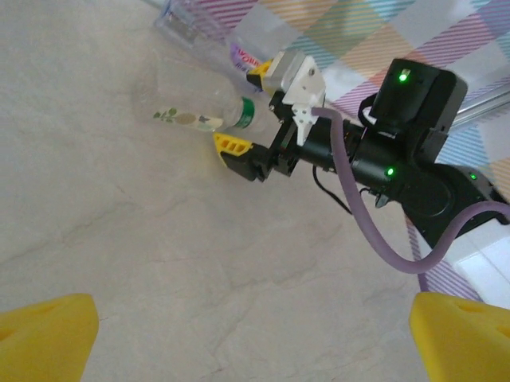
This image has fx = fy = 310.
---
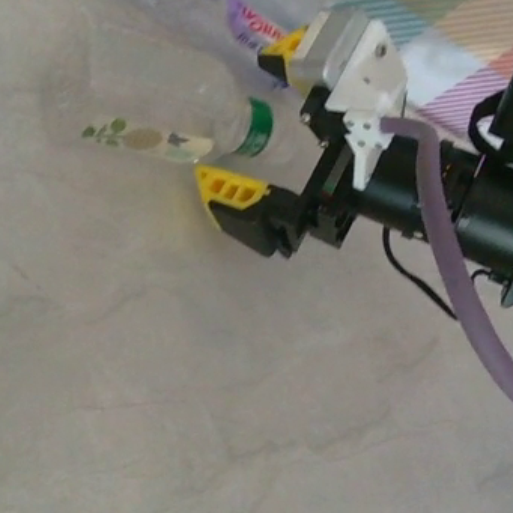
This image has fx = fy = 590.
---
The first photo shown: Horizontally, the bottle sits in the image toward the left.
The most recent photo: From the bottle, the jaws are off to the right as seen in the photo.
